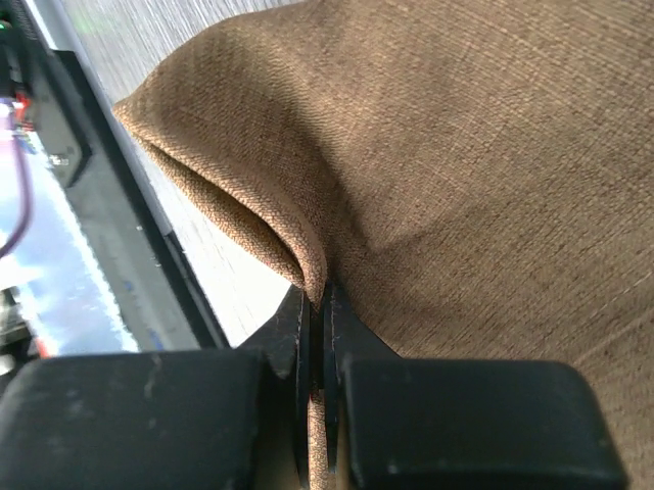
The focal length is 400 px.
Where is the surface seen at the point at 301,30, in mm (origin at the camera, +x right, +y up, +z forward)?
(-8, 68, 125)

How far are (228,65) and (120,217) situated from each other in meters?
0.209

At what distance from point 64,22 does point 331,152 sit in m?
0.232

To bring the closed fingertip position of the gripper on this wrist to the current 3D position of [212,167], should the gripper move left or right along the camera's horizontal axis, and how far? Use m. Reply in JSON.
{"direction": "left", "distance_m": 0.031}

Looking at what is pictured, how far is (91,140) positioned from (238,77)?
20.7 cm

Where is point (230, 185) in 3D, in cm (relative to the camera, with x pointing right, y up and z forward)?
(-2.9, 1.7, 11.7)

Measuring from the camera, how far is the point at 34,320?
24.75 inches

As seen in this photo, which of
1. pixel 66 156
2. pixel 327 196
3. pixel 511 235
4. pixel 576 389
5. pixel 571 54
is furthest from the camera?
pixel 66 156

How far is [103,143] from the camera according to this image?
10.58 inches

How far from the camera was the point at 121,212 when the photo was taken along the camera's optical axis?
0.934ft

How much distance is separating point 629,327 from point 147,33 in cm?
23.0

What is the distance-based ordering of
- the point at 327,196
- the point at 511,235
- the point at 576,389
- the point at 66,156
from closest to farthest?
the point at 576,389
the point at 511,235
the point at 327,196
the point at 66,156

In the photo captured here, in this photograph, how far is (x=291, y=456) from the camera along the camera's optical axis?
0.065 metres

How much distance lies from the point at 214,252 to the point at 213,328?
0.256 ft

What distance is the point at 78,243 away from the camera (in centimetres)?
36.6

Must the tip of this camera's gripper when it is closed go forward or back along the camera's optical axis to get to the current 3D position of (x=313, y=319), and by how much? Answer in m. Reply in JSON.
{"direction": "back", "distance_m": 0.041}

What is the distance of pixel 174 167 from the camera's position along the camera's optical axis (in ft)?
0.391

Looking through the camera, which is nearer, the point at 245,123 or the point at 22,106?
the point at 245,123

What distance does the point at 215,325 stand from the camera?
0.275 meters

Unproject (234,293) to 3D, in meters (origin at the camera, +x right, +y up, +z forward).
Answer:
(-0.053, -0.027, 0.224)

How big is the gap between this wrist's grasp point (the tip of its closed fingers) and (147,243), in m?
0.176

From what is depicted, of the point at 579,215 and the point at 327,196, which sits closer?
the point at 579,215

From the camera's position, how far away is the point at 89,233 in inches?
13.28

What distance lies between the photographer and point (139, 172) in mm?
265

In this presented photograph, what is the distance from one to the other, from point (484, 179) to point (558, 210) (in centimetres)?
2.1

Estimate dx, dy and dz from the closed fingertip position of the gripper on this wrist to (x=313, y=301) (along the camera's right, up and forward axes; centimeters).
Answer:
(-0.2, 0.1, -3.0)

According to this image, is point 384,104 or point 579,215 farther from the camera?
point 384,104
